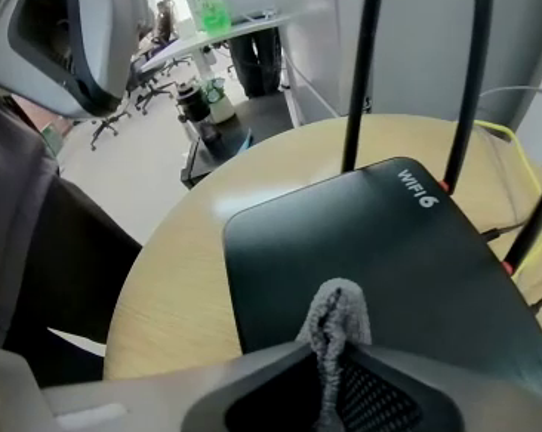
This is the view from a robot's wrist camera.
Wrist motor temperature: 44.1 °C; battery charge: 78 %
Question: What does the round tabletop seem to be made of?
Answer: Light-coloured wood or wood laminate

Question: What is the distance between the camera and the desk at (x=199, y=42), in centimetres? Round it. Tell me briefly.
Answer: Depth: 76cm.

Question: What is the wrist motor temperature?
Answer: 44.1 °C

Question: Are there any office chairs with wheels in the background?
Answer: Yes, there are wheeled chairs in the background.

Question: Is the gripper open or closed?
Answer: It's hard to tell from this view

